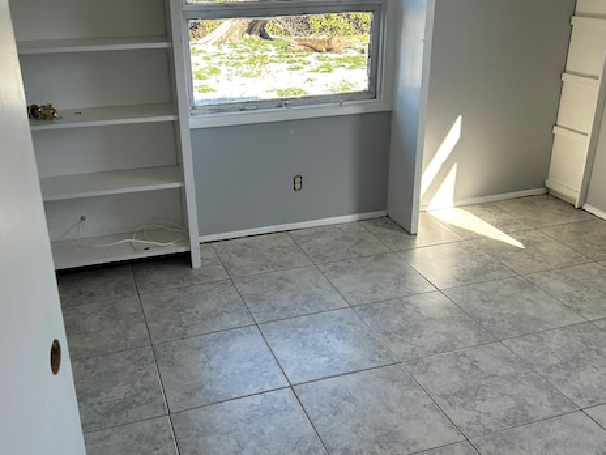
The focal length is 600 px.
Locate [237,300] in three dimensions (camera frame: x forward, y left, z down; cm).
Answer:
(293, 32, 36)

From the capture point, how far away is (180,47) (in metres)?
2.77

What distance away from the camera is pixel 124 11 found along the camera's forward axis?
2.90 m

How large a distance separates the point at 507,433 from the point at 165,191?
6.98 ft

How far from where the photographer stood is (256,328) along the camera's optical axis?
270cm

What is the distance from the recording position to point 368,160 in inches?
146

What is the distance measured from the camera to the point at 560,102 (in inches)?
157

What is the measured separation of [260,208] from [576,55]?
221cm

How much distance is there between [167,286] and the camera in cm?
305

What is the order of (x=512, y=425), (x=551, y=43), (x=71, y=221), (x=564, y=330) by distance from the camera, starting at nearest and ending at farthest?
(x=512, y=425) → (x=564, y=330) → (x=71, y=221) → (x=551, y=43)

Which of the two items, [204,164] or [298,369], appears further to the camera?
[204,164]

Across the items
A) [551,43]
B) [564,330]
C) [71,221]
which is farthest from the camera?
[551,43]

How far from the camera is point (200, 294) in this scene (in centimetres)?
298

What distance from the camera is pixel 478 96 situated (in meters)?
3.77

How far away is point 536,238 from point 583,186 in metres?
0.64

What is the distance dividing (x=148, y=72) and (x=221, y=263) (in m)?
1.08

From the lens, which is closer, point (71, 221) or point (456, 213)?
point (71, 221)

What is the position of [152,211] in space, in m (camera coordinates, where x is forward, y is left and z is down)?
(3.36, 0.85, -0.09)

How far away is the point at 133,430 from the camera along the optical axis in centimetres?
210

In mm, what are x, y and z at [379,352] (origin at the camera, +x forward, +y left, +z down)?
(2540, -320, 525)

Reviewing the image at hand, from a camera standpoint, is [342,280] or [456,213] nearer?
[342,280]

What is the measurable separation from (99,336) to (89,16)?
5.01ft

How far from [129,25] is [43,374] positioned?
7.87 ft
